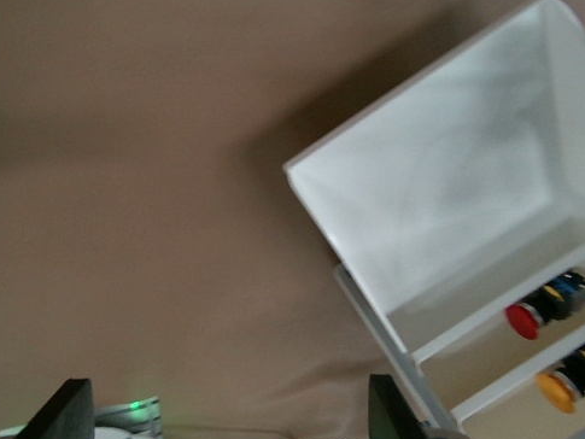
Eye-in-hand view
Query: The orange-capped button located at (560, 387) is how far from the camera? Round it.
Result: That's 0.41 metres.
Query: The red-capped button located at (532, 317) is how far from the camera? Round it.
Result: That's 0.46 metres.
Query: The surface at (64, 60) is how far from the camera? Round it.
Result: That's 0.35 metres.
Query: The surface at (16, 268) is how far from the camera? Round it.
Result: That's 0.43 metres.
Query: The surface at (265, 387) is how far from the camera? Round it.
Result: That's 0.69 metres.
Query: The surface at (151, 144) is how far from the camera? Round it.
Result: That's 0.41 metres.
